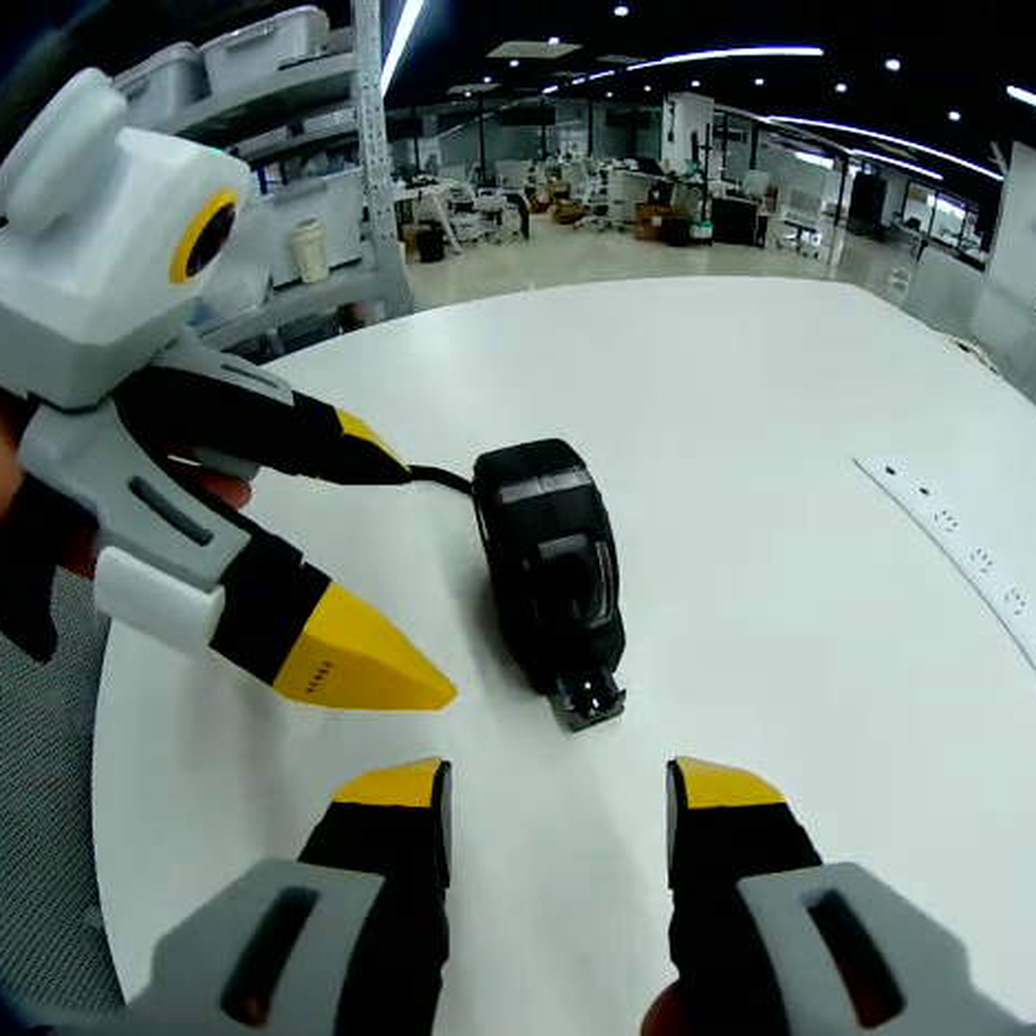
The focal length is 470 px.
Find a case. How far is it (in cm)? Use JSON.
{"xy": [552, 565], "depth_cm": 16.1}
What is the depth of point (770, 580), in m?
0.239
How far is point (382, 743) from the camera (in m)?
0.182
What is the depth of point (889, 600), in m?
0.226
